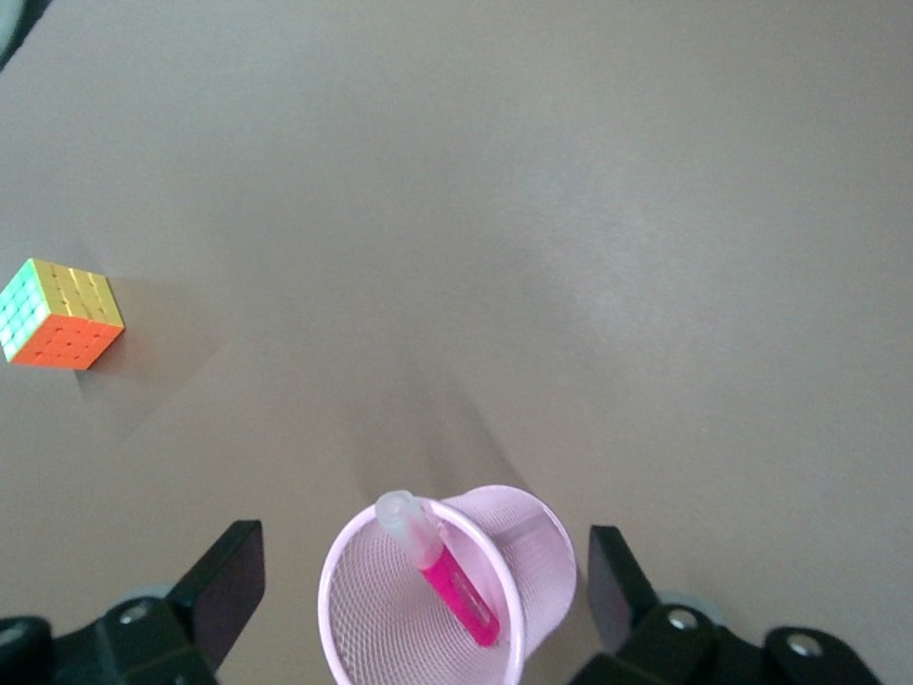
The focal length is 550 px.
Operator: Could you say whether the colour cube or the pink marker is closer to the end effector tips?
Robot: pink marker
